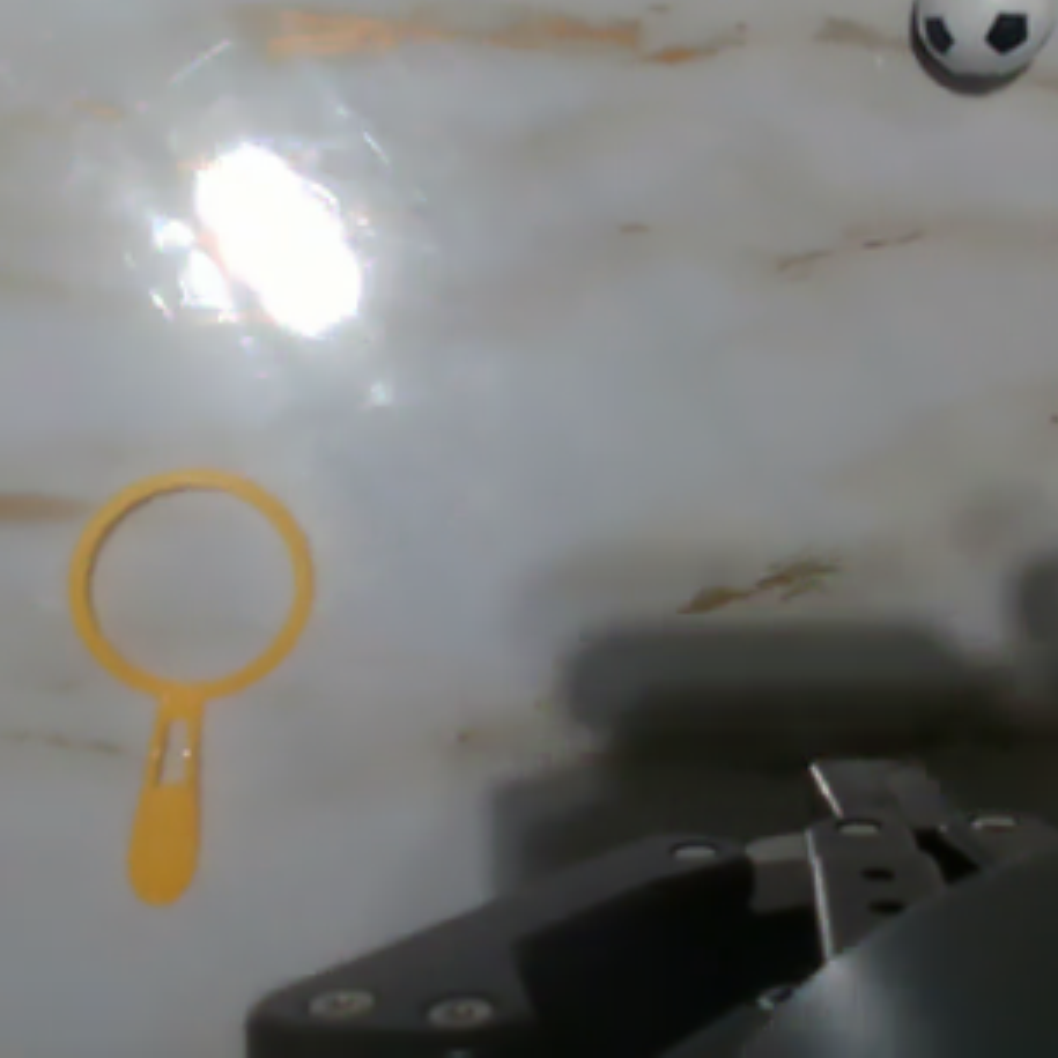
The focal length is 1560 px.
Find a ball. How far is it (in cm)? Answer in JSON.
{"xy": [983, 12], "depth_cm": 39.8}
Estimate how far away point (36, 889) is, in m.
0.401
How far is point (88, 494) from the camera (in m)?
0.402
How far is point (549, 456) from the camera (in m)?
0.416
